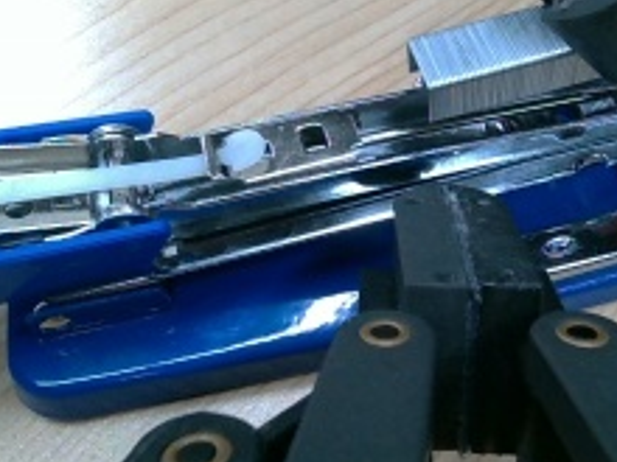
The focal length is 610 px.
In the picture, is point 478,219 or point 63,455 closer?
point 478,219

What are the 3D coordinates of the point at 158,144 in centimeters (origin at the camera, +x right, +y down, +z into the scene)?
(-2.4, -1.4, 10.2)

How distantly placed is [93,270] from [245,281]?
0.99 inches

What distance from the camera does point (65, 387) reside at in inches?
4.06

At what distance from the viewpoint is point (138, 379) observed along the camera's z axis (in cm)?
10.4

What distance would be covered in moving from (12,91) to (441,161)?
0.11 meters

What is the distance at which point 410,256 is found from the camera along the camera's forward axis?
0.228ft

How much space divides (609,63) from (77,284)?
89mm

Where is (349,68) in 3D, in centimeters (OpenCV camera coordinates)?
(1.1, -4.2, 15.9)

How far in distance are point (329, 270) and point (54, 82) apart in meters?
0.09

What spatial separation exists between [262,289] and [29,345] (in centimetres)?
3.9

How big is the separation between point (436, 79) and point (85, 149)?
57 millimetres

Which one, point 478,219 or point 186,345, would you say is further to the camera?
point 186,345

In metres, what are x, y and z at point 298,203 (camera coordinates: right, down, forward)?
(-0.001, -0.005, 0.102)

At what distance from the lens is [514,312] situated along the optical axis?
6.3 cm

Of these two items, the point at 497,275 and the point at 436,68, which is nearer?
the point at 497,275

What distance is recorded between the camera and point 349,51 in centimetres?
16.2

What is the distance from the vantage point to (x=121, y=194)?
0.10 metres

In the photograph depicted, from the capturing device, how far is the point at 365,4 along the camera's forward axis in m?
0.17

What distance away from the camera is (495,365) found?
2.51 inches

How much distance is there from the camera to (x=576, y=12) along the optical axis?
8.4cm
